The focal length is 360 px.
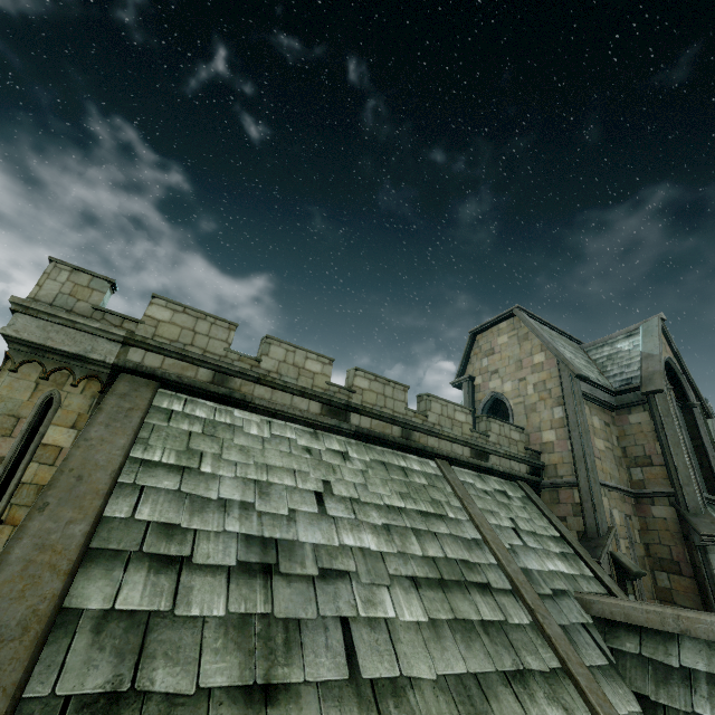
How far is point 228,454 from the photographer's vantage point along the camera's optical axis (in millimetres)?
7742

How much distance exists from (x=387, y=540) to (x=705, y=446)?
15.5m

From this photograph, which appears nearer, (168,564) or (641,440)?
(168,564)

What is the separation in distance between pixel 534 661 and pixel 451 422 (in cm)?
697

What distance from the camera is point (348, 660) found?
17.2ft

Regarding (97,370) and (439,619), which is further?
(97,370)

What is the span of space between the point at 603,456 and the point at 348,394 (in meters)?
10.7

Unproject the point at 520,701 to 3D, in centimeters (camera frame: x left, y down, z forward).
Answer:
(-272, 576, 599)

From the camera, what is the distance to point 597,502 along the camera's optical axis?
12.3m

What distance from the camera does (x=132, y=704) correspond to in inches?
151

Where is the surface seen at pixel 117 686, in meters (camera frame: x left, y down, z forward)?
(2.60, 3.58, 3.88)

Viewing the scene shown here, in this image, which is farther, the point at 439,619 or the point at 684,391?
the point at 684,391

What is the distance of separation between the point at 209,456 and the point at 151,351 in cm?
305

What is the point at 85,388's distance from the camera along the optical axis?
7.86 metres

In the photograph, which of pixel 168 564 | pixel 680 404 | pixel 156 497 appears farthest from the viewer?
pixel 680 404

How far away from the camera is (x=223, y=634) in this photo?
4797mm

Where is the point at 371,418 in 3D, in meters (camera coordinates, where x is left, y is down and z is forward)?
(-0.44, 1.90, 11.14)

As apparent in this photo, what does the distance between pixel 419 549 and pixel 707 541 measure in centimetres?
1047

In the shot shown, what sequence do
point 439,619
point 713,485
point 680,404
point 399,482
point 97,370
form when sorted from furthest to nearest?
point 680,404 → point 713,485 → point 399,482 → point 97,370 → point 439,619

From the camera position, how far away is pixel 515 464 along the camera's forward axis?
13.9m

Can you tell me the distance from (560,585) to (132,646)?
9792 mm

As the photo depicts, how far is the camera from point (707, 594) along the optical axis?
11.2 meters

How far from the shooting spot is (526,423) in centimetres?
1591
